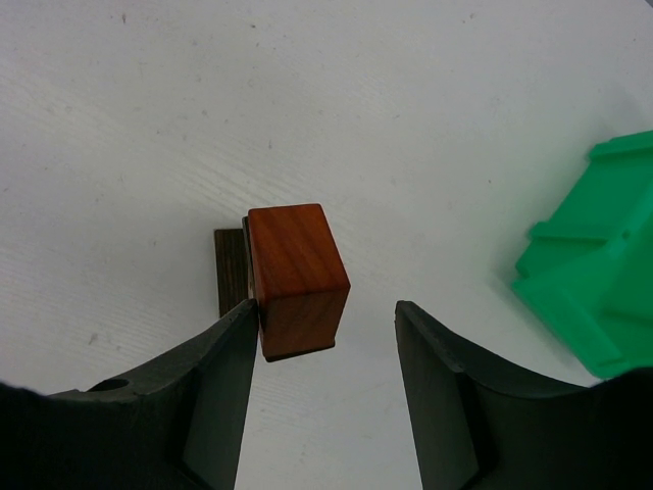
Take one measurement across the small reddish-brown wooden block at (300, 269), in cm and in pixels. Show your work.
True size ≈ 5.5 cm
Opposite edges: (294, 206), (308, 351)
Apparent size = √((308 - 294)² + (351 - 206)²) = 146 px
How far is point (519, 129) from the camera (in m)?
0.313
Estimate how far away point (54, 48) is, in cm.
22.0
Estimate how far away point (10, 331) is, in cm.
22.0
